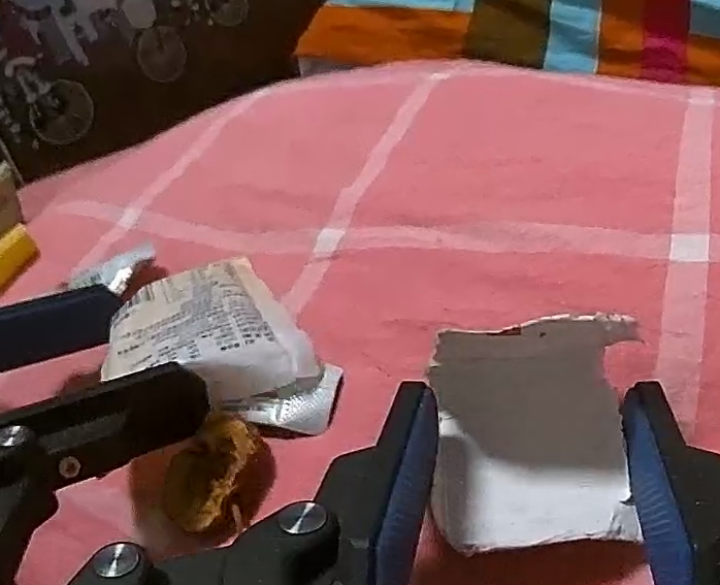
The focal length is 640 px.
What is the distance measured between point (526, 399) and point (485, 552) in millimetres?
31

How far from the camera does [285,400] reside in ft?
0.481

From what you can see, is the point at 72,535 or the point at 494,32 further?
the point at 494,32

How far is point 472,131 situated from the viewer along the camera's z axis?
208mm

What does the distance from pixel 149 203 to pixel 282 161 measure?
63mm

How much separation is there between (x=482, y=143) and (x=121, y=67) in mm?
811

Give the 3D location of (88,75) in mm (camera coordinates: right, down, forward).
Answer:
(-404, -289, 813)

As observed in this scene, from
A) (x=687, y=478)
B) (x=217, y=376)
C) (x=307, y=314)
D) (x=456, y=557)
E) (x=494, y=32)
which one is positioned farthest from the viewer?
(x=494, y=32)

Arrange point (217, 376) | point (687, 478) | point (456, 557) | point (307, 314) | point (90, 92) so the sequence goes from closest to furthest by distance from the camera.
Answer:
point (687, 478), point (456, 557), point (217, 376), point (307, 314), point (90, 92)

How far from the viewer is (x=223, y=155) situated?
0.885 ft

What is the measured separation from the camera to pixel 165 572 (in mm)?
79

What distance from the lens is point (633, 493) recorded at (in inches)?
3.86

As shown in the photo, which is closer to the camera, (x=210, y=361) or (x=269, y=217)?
(x=210, y=361)

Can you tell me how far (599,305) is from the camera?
0.136 m

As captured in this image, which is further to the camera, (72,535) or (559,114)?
(559,114)

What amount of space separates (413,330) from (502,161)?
6.8 cm

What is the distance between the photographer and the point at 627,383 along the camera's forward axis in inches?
4.75

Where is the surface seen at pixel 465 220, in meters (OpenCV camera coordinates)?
(0.030, -0.020, 0.176)

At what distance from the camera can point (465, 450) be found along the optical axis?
0.118m

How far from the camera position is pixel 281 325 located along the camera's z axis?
0.161 meters

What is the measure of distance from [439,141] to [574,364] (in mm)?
116

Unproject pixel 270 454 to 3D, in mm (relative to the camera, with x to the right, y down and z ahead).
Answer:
(-22, 37, 144)

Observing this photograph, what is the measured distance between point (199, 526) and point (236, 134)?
192mm
